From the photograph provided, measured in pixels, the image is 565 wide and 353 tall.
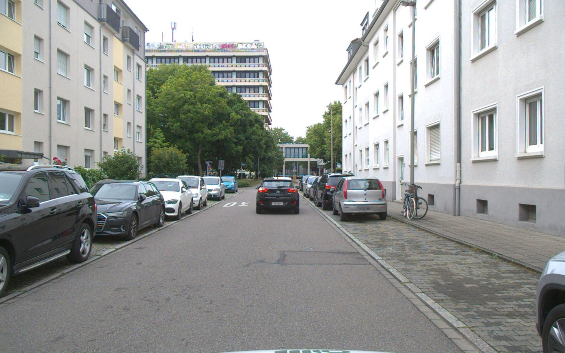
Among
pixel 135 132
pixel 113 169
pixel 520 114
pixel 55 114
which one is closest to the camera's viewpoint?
pixel 520 114

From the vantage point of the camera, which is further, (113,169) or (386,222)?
(113,169)

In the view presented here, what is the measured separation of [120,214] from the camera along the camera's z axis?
11797 millimetres

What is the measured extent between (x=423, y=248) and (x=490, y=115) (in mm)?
6928

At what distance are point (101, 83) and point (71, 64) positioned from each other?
16.3 ft

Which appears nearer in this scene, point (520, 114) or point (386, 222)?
point (520, 114)

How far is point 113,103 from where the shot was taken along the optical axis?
37.5m

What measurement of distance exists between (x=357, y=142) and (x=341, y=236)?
26.3 metres

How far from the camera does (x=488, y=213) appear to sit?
14388mm

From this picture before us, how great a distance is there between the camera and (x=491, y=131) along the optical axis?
14922 millimetres

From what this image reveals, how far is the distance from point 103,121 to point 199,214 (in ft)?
60.5

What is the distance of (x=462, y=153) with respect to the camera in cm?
1609

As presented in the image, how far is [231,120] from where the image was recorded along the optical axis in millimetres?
62881

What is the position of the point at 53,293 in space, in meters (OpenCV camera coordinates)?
(-3.29, 1.60, 6.68)

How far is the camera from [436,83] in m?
18.5

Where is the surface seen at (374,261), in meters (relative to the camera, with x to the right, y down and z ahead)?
(1.60, 1.54, 8.67)

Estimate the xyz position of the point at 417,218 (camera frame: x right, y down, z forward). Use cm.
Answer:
(434, 142, 1586)

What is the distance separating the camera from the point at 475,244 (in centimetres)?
1019

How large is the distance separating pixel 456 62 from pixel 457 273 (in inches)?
427

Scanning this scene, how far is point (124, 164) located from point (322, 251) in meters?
23.4

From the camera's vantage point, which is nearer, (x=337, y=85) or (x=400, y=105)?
(x=400, y=105)

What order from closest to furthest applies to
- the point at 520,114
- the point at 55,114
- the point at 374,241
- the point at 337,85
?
the point at 374,241
the point at 520,114
the point at 55,114
the point at 337,85

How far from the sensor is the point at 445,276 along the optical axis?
291 inches
